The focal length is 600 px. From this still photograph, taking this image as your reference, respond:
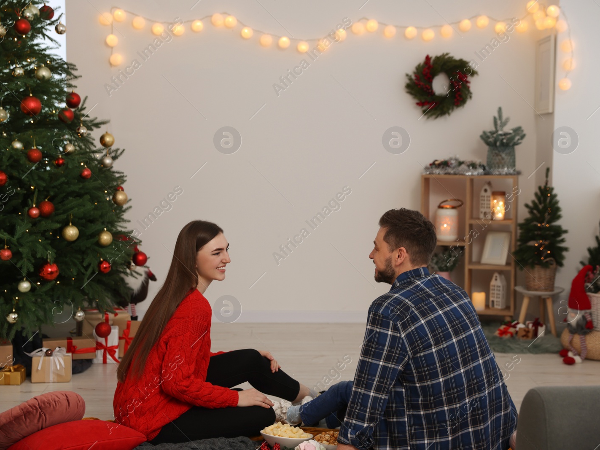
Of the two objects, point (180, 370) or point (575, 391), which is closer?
point (575, 391)

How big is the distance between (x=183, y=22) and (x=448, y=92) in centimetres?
195

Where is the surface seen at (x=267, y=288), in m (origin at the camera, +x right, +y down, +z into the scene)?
(-0.24, 0.46, 4.41)

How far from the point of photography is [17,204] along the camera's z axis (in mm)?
3040

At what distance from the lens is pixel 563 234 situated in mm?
4028

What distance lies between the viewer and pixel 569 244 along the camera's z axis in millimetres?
4019

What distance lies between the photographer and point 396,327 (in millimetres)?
1596

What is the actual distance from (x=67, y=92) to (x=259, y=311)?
6.54 feet

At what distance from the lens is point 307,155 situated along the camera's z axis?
4375 mm

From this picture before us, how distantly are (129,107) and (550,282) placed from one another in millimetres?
3118

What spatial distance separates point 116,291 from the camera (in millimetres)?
3583

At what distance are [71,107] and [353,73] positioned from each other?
77.4 inches

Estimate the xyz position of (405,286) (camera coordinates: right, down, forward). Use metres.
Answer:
(0.30, 0.18, 1.71)

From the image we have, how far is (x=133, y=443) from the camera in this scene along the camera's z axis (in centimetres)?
204

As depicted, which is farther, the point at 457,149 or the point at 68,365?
the point at 457,149

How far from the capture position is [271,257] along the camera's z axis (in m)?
4.41

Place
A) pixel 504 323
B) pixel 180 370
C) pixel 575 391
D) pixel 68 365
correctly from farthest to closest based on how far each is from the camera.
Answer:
pixel 504 323, pixel 68 365, pixel 180 370, pixel 575 391

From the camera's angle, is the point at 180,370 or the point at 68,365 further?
the point at 68,365

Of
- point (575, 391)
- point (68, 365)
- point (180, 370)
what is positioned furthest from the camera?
point (68, 365)

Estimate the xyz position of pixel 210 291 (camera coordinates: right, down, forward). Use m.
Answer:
(-0.65, 0.48, 4.38)

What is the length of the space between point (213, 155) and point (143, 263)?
118 cm

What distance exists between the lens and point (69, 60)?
14.0 feet

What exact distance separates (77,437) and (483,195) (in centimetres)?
310
